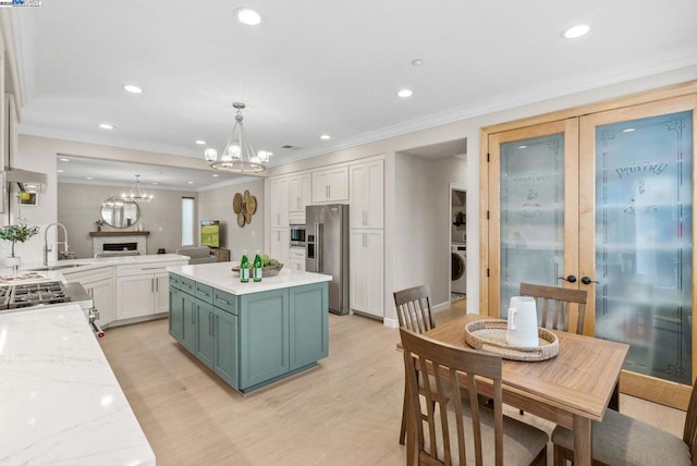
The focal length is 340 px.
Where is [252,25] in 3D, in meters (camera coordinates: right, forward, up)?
(-0.63, 2.19, 1.35)

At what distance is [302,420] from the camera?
2.38 meters

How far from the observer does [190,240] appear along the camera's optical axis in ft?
36.2

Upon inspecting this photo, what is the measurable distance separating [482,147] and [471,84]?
70cm

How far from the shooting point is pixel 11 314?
161 centimetres

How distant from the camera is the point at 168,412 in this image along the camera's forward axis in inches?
97.3

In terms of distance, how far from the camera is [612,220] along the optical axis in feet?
9.28

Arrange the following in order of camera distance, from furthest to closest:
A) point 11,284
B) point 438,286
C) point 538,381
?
point 438,286 → point 11,284 → point 538,381

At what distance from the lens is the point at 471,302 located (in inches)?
144

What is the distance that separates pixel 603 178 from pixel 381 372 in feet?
8.48

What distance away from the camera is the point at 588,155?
114 inches

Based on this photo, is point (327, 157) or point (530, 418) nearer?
point (530, 418)

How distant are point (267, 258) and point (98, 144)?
11.7 ft

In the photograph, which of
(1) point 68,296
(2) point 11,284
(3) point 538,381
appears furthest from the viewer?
(2) point 11,284

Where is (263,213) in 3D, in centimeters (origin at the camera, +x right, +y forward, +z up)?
(-184, 722, 41)

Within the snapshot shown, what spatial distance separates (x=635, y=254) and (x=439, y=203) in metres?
2.75

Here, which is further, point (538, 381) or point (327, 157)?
point (327, 157)

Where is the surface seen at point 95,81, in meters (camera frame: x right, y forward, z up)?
(-2.24, 2.98, 1.35)

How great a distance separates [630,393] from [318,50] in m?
3.68

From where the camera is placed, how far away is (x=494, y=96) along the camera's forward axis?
11.0 ft

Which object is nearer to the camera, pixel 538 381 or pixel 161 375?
pixel 538 381

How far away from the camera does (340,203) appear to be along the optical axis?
17.1 feet

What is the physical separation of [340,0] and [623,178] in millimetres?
2617
